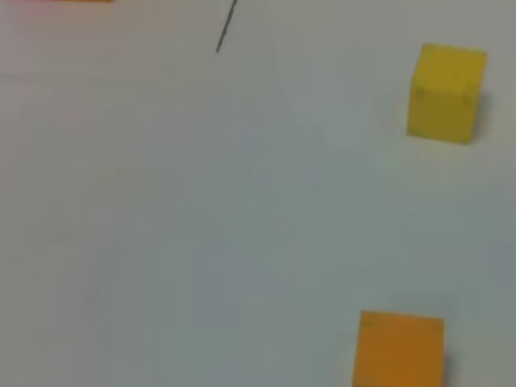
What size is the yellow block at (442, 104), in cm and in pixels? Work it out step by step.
Physical span ≈ 5.4 cm
Edges: (436, 138), (453, 48)
Span in pixels = √((453 − 436)² + (138 − 48)²) = 92 px
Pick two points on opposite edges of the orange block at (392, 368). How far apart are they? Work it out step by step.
Physical span ≈ 4.0 cm
Edges: (354, 365), (443, 374)
Span in pixels = √((443 − 354)² + (374 − 365)²) = 89 px
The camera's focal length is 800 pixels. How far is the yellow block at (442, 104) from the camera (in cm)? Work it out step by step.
Depth = focal length × physical span ÷ span in pixels = 800 × 5.4 ÷ 92 = 47.0 cm
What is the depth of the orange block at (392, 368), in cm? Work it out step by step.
Depth = focal length × physical span ÷ span in pixels = 800 × 4.0 ÷ 89 = 36.0 cm
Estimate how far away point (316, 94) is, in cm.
52.8
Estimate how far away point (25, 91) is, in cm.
52.9
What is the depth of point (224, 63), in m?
0.546
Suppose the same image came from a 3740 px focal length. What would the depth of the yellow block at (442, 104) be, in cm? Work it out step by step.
Depth = focal length × physical span ÷ span in pixels = 3740 × 5.4 ÷ 92 = 219.5 cm
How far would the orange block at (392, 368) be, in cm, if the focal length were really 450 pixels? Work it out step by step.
Depth = focal length × physical span ÷ span in pixels = 450 × 4.0 ÷ 89 = 20.2 cm
